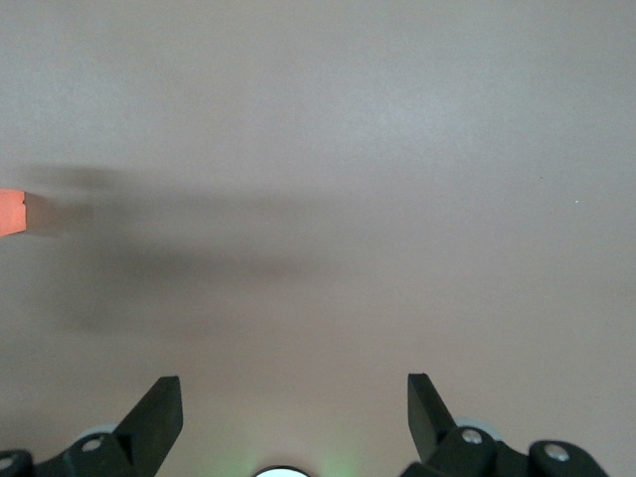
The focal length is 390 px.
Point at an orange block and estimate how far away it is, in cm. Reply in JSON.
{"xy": [12, 199], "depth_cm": 57.7}
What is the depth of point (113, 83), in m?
0.559
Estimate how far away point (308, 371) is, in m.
0.653
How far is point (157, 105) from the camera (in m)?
0.563
